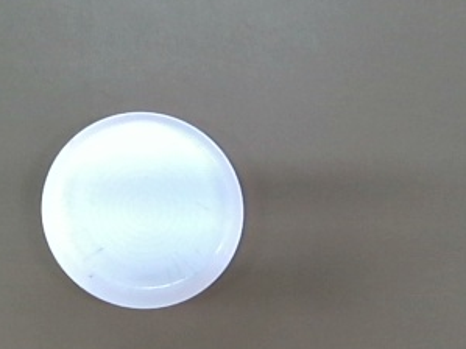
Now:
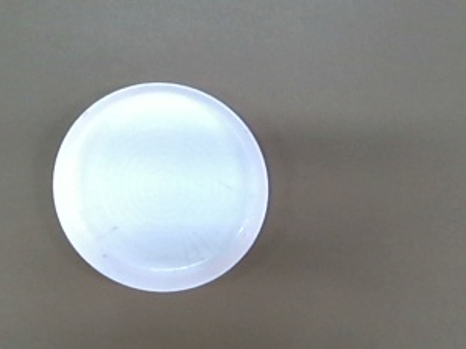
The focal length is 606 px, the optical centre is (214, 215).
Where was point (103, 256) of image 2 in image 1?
[90, 276]
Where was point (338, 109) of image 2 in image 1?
[307, 134]
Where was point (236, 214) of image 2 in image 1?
[214, 233]
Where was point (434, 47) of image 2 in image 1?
[392, 75]
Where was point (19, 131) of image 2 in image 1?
[10, 160]
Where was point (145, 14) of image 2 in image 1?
[126, 50]
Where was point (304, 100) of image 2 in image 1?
[275, 126]
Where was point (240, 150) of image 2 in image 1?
[217, 173]
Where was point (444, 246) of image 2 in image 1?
[412, 260]
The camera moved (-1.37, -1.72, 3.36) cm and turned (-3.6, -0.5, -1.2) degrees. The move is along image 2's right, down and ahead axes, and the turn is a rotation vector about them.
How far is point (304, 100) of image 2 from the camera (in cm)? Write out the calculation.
Match in image 1: (275, 126)
Lens distortion: small
With the camera's turn undone = (275, 126) rotated by (3.6, 0.5, 1.2) degrees = (283, 88)
Disparity in x = 283 − 304 = -21 px
Pixels from centre = 283 − 214 = 69 px
Depth = (focal length × move right − pixels from centre × move ahead) / disparity = (606 × (-1.37) − 69 × 3.36) / (-21) = (-830.22 − 231.84) / (-21) = -1062.06 / (-21) = 50.6 cm
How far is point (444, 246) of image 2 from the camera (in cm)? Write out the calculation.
Match in image 1: (412, 260)
Lens distortion: small
With the camera's turn undone = (412, 260) rotated by (3.6, 0.5, 1.2) degrees = (417, 226)
Disparity in x = 417 − 444 = -27 px
Pixels from centre = 417 − 214 = 203 px
Depth = (focal length × move right − pixels from centre × move ahead) / disparity = (606 × (-1.37) − 203 × 3.36) / (-27) = (-830.22 − 682.08) / (-27) = -1512.3 / (-27) = 56.0 cm
